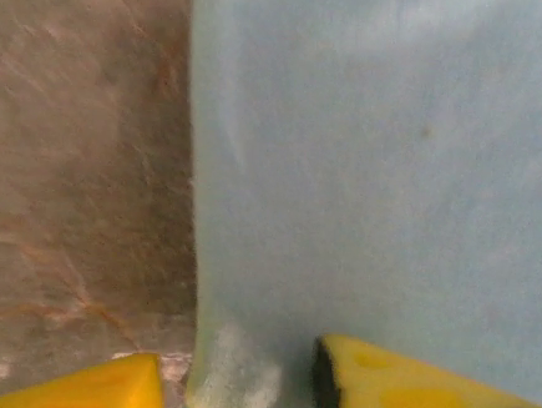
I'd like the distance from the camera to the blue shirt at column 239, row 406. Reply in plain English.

Depth: 11.1 cm.

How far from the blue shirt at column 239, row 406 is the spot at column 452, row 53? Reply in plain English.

Straight line: 9.0 cm.

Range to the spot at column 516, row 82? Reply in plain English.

Its depth is about 11.2 cm.

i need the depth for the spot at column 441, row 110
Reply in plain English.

11.0 cm from the camera.

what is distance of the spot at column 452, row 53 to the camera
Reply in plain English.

10.7 cm.

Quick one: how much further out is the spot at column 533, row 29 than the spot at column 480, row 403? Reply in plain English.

Roughly 4.0 cm farther from the camera.

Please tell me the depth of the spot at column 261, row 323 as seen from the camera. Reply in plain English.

11.1 cm, roughly.

